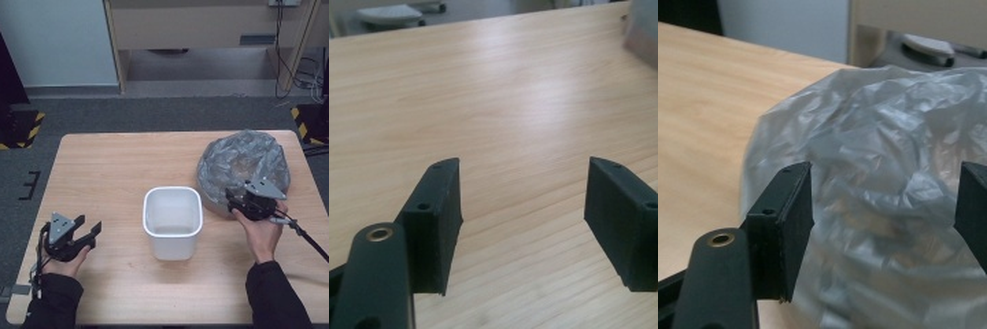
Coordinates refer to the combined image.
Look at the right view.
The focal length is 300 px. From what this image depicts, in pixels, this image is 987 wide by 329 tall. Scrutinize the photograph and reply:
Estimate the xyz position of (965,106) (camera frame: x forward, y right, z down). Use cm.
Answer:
(18.7, 9.5, -3.9)

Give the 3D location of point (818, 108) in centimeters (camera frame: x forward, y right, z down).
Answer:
(20.8, -0.2, -3.8)

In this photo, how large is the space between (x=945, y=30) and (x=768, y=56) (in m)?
1.05

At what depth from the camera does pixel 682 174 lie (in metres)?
0.26

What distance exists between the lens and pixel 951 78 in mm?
205

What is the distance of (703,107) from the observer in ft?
1.09

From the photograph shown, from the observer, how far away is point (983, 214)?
79 mm

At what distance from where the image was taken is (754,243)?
7.1 centimetres

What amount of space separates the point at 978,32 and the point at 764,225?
135.8 centimetres

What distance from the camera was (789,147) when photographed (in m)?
0.19

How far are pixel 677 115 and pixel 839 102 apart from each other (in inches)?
7.46

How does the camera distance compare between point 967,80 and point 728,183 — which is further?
point 728,183

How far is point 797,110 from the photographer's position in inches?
8.04

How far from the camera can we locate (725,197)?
0.778 feet

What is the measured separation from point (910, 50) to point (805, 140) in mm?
1932

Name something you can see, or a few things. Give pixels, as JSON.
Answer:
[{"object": "bag", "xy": [954, 170]}]

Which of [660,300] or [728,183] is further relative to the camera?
[728,183]

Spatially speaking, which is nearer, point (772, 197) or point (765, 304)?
point (772, 197)
